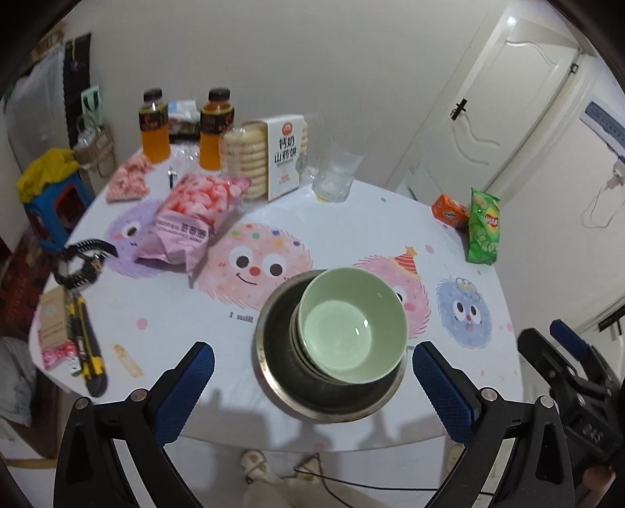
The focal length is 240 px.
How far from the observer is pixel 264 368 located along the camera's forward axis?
21.9 cm

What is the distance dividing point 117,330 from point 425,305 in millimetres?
480

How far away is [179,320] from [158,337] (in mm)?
37

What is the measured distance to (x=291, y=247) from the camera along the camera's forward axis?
0.375 metres

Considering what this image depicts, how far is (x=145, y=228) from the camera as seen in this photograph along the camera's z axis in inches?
12.34

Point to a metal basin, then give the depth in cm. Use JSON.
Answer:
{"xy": [274, 371], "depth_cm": 22.7}

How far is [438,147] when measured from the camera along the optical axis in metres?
1.589

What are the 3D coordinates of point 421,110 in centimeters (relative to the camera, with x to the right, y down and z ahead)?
(46.1, -70.7, 78.1)

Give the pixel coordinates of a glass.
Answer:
(336, 172)

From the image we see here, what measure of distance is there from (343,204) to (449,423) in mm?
445

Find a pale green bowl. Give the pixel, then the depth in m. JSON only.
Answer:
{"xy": [354, 330], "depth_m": 0.265}

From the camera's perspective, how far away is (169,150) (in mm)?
407

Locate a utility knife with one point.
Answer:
(84,344)

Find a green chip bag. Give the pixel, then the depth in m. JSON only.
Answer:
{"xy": [484, 231], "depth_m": 0.466}

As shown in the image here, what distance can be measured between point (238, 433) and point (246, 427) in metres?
0.013

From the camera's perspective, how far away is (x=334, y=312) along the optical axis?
0.883ft

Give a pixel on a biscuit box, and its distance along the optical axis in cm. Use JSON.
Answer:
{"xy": [285, 156], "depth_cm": 37.4}

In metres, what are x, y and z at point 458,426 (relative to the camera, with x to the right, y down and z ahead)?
(0.051, 0.054, 0.061)

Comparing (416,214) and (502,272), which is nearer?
(416,214)

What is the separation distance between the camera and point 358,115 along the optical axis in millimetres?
852

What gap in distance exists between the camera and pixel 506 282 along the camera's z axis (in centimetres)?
107.0

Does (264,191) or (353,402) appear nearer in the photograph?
(353,402)

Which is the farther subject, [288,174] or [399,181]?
[399,181]
